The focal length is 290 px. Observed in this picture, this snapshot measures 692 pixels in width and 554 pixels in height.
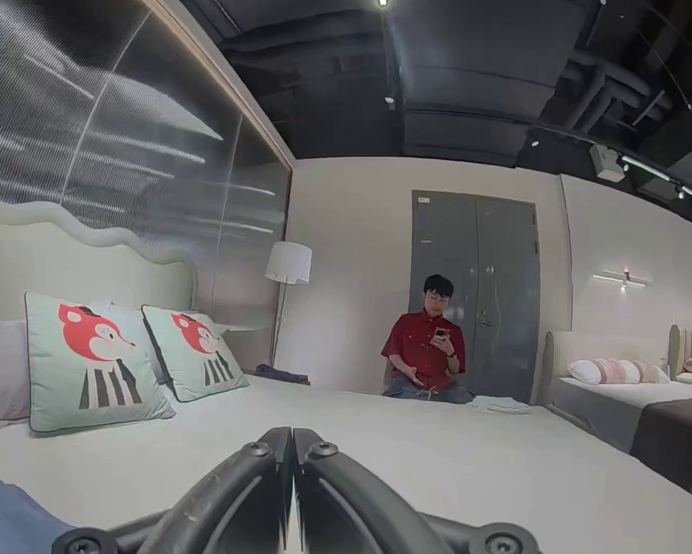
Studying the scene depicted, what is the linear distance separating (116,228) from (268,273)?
141.9 centimetres

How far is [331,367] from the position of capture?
111.37 inches

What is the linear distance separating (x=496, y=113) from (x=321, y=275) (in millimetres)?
2406

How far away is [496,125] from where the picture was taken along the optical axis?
2.404 metres

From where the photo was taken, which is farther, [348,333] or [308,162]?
[308,162]

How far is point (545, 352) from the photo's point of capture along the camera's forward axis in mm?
2537

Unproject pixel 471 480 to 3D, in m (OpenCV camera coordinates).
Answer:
(0.296, 0.425, 0.498)

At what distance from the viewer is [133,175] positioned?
1.113m

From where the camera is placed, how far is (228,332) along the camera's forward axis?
2068 mm

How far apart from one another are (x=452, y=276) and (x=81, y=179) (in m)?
3.019

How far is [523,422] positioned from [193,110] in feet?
8.011

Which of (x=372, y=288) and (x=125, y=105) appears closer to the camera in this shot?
(x=125, y=105)

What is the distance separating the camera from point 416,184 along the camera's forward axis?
10.247 ft

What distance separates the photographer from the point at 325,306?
298.0 centimetres

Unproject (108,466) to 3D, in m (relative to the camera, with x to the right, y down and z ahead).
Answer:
(-0.422, 0.339, 0.322)

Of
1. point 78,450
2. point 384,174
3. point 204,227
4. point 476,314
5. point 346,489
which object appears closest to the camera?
point 346,489

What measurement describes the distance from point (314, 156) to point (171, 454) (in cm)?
349.5

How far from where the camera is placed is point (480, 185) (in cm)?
300.9

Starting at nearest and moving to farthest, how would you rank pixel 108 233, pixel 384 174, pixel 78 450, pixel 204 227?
pixel 78 450 < pixel 108 233 < pixel 204 227 < pixel 384 174

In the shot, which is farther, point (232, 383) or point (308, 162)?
point (308, 162)

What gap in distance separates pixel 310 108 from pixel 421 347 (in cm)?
340.5

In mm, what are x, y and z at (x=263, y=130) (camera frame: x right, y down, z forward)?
(-745, -1458, 2554)

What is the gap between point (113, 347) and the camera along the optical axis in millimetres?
587
